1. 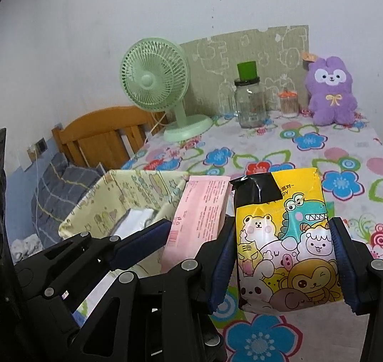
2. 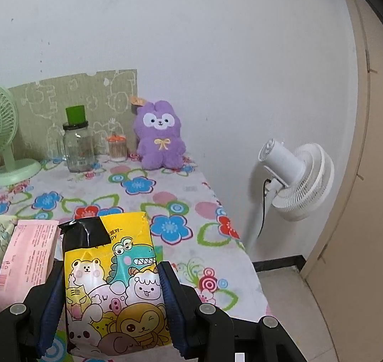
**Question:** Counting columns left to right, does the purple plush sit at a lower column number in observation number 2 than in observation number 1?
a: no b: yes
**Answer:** b: yes

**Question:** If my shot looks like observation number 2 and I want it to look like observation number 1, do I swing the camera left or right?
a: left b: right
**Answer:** a: left

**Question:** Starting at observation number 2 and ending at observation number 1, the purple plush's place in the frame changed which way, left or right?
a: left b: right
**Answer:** b: right

